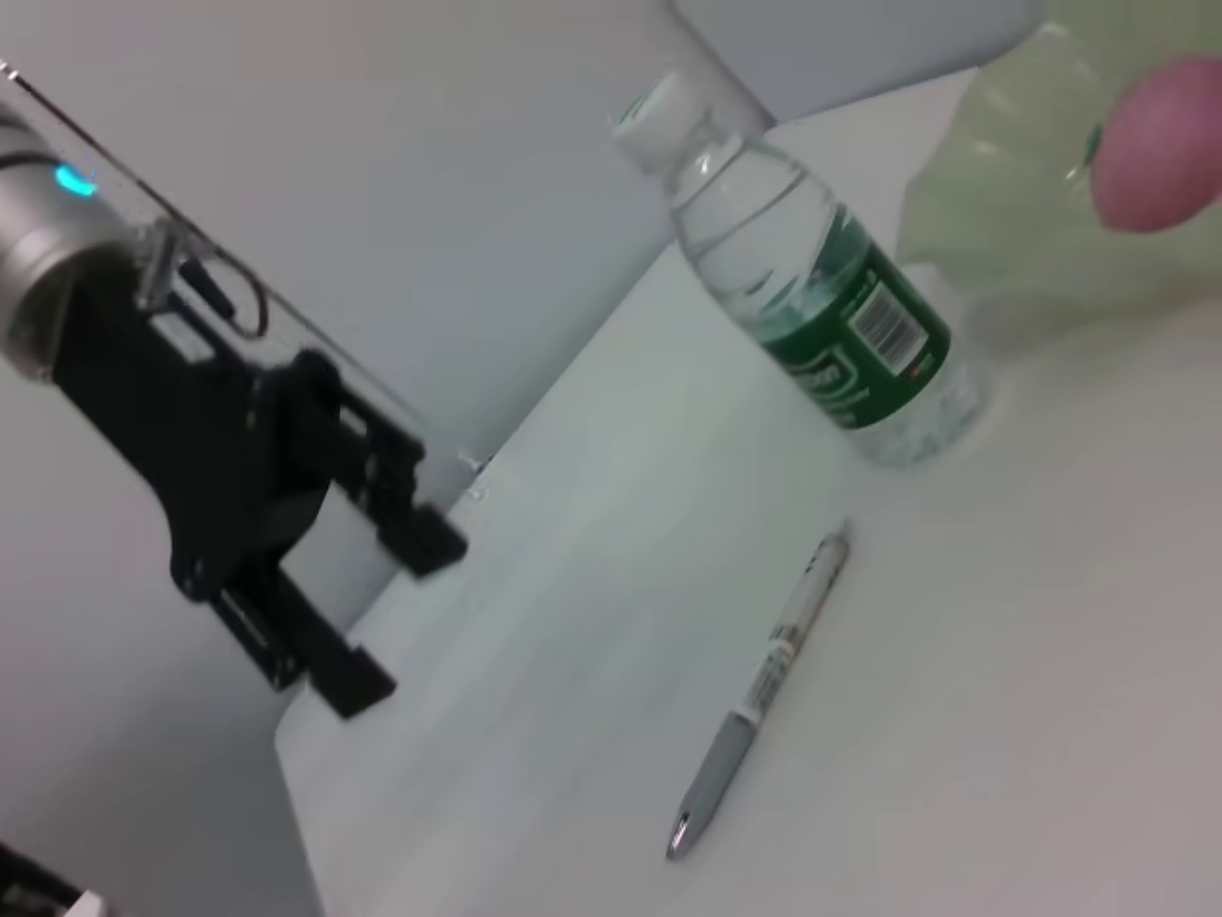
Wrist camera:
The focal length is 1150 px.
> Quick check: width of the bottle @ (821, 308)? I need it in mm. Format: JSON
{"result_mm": 58}
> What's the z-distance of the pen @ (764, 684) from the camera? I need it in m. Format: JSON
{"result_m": 0.432}
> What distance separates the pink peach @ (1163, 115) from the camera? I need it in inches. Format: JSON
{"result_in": 15.6}
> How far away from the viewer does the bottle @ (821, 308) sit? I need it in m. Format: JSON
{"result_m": 0.428}
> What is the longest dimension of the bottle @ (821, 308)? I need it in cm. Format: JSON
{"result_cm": 17.8}
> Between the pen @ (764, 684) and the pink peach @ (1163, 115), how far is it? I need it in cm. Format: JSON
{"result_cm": 24.2}
